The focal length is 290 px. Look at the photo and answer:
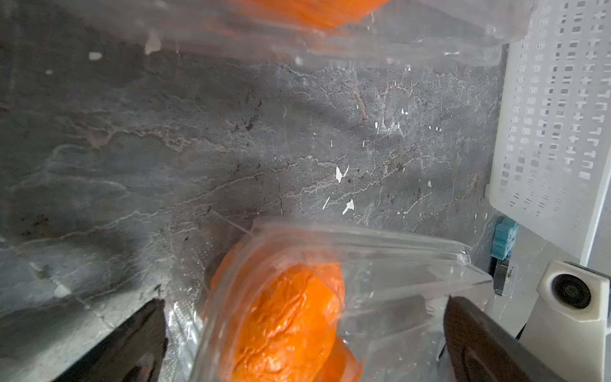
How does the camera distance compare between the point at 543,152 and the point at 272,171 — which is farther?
the point at 543,152

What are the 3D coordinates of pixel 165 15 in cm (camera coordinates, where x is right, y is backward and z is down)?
(-4.6, -9.0, -5.5)

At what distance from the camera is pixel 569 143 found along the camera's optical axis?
0.900 feet

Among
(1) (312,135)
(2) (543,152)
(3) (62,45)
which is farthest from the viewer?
(2) (543,152)

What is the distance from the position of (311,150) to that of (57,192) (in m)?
0.10

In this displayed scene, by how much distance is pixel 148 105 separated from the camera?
94 mm

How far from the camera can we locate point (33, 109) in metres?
0.08

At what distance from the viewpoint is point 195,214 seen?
116 millimetres

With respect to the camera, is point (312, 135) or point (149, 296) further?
point (312, 135)

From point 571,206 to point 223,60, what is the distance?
35.3 centimetres

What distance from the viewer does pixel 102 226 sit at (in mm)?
96

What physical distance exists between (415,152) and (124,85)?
19.8 cm

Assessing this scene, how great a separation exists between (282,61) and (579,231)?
337 millimetres

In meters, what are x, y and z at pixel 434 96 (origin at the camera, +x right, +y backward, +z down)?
(0.103, -0.222, -0.072)

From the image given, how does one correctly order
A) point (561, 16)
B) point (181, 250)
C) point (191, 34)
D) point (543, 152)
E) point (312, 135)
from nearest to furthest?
1. point (191, 34)
2. point (181, 250)
3. point (312, 135)
4. point (561, 16)
5. point (543, 152)

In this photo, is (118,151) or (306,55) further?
(306,55)

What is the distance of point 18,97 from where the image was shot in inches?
2.92

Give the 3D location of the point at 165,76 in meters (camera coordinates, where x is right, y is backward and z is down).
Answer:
(-0.048, -0.095, -0.037)

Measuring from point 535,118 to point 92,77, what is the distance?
0.38m

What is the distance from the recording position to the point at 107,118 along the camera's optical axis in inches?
3.46

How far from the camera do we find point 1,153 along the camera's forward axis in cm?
7.5

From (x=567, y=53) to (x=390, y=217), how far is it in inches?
9.26

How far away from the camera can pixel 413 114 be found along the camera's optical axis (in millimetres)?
208
